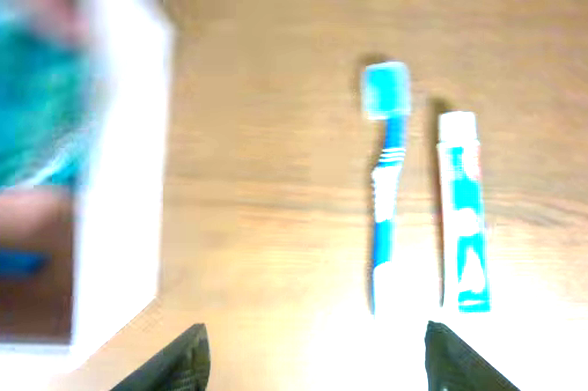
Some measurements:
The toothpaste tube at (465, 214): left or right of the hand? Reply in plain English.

Should be right.

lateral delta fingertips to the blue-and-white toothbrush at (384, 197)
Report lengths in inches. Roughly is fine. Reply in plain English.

2 inches to the right or so.

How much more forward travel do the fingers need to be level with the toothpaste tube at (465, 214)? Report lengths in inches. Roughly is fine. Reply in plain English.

6 inches along the approach axis.

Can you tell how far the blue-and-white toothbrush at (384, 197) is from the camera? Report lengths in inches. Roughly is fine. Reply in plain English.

Roughly 10 inches.

